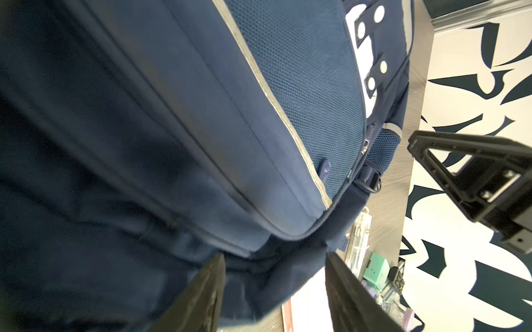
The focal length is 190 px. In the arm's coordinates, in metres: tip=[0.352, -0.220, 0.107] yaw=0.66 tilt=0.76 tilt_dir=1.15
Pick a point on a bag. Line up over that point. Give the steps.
Bag: pixel (228, 119)
Going straight down, the gripper lands at: (243, 244)
Gap right in the image ≈ -0.007 m
Gap up in the image ≈ 0.070 m
Image right, in the arm's axes = (cos(yaw), sin(yaw)) = (cos(0.66), sin(0.66)) = (0.790, 0.613)
Image up, in the arm's axes = (-sin(yaw), cos(yaw)) = (-0.613, 0.790)
Move = gap right × image right + gap up × image up = -0.007 × (0.790, 0.613) + 0.070 × (-0.613, 0.790) = (-0.048, 0.051) m
New position = tip + move = (0.352, -0.220) + (-0.048, 0.051) = (0.304, -0.169) m
Distance to move = √((-0.048)² + 0.051²) = 0.070 m
Lined up before the move (within 0.02 m)? 0.070 ≥ 0.02, so no
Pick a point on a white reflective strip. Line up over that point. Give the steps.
White reflective strip: pixel (388, 126)
Going straight down, the gripper lands at: (243, 244)
Gap right in the image ≈ 0.262 m
Gap up in the image ≈ 0.071 m
Image right, in the arm's axes = (cos(yaw), sin(yaw)) = (cos(0.66), sin(0.66)) = (0.790, 0.613)
Image up, in the arm's axes = (-sin(yaw), cos(yaw)) = (-0.613, 0.790)
Move = gap right × image right + gap up × image up = 0.262 × (0.790, 0.613) + 0.071 × (-0.613, 0.790) = (0.163, 0.217) m
New position = tip + move = (0.352, -0.220) + (0.163, 0.217) = (0.515, -0.003) m
Distance to move = √(0.163² + 0.217²) = 0.271 m
Lined up before the move (within 0.02 m)? 0.271 ≥ 0.02, so no
